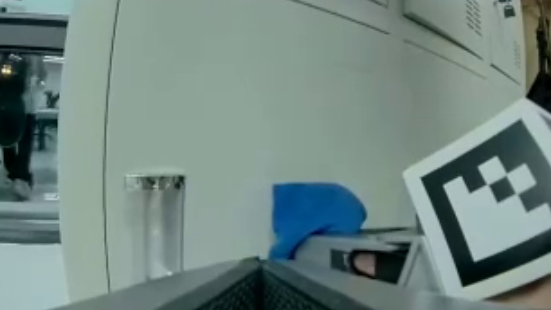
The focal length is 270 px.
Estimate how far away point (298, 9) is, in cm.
22.2
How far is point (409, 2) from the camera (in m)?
0.284
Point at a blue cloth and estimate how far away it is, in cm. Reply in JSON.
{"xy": [307, 208], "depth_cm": 20.3}
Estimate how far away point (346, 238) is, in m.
0.158
